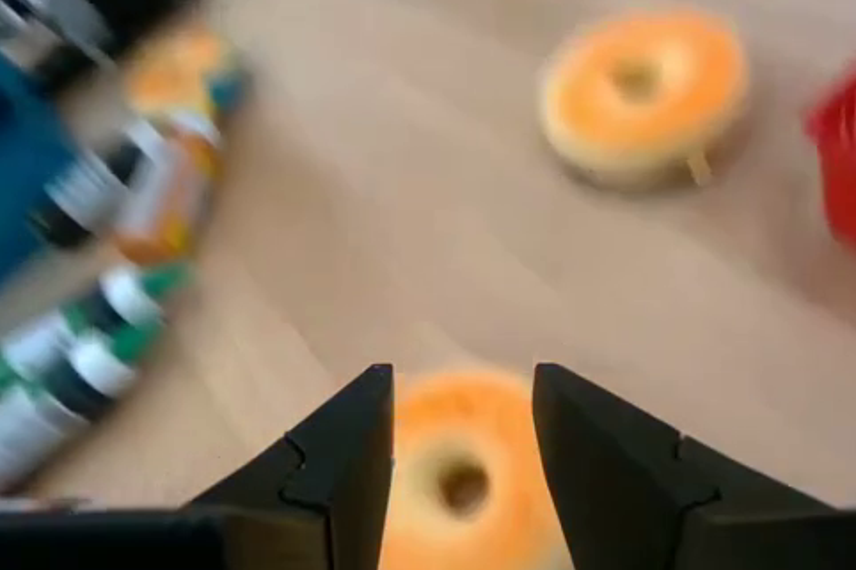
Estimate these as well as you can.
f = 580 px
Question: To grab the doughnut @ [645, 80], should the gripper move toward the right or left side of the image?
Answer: Right.

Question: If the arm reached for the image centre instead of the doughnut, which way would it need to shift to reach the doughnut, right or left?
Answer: Right.

